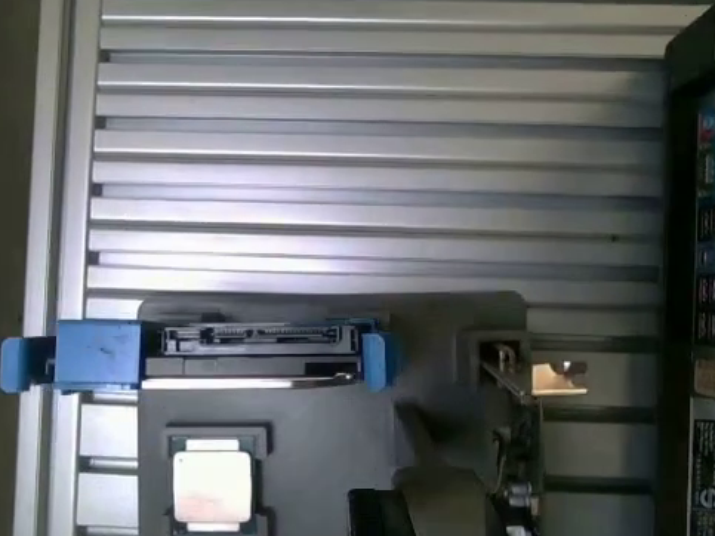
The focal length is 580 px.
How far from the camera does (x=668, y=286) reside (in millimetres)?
319

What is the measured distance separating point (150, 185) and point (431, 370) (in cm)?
19.5

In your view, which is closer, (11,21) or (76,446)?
(76,446)

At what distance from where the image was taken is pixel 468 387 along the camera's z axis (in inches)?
11.70

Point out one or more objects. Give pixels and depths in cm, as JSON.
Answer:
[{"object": "hard drive", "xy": [252, 345], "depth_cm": 17.7}, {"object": "cpu chip", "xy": [213, 484], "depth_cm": 30.5}, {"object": "gpu", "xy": [518, 434], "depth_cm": 27.1}]

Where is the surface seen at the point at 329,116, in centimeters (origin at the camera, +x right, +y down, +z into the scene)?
(-1.7, -8.9, 34.3)

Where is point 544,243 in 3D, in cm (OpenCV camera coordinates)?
(10.6, -1.4, 33.8)

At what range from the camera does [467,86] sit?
1.127 feet

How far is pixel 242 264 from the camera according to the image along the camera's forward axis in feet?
1.102

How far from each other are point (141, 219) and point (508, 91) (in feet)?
0.745

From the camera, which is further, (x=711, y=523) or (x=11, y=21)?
(x=11, y=21)

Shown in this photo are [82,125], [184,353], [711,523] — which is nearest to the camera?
[184,353]

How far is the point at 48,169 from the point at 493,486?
0.315 metres

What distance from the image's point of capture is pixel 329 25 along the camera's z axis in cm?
34.7

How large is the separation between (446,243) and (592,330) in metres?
0.096

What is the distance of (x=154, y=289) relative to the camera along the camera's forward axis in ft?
1.099

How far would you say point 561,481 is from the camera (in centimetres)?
32.8

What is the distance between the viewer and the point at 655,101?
34.3 centimetres
